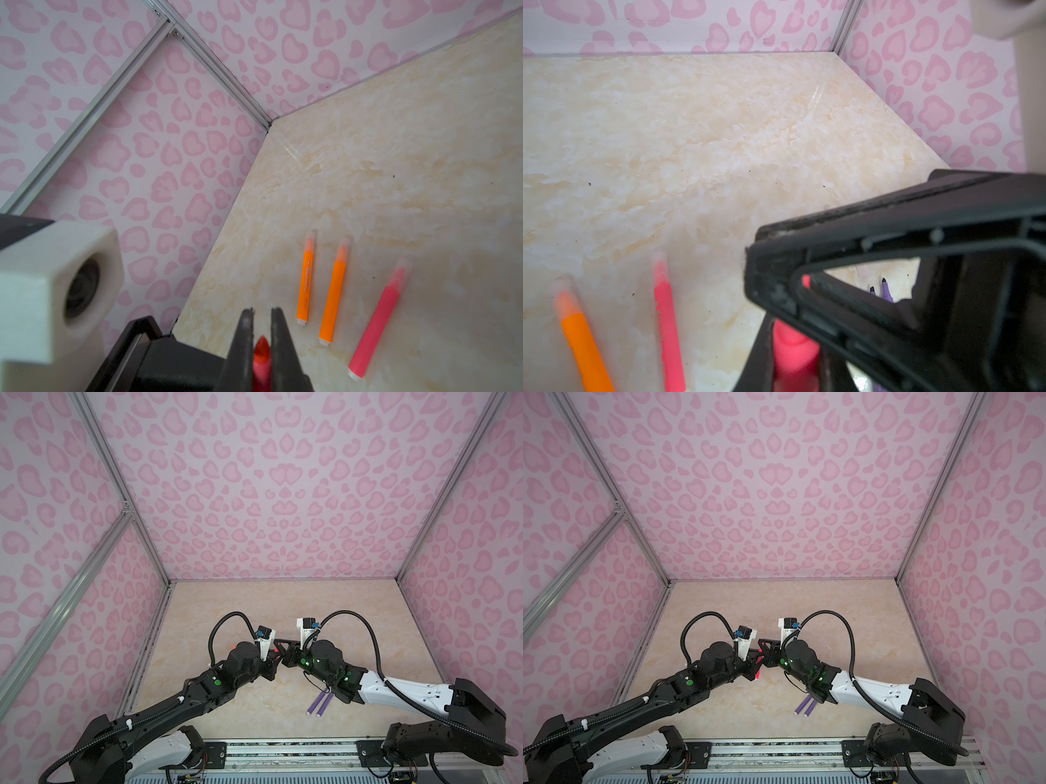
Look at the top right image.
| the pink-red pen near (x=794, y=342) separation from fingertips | 2.7 cm. |
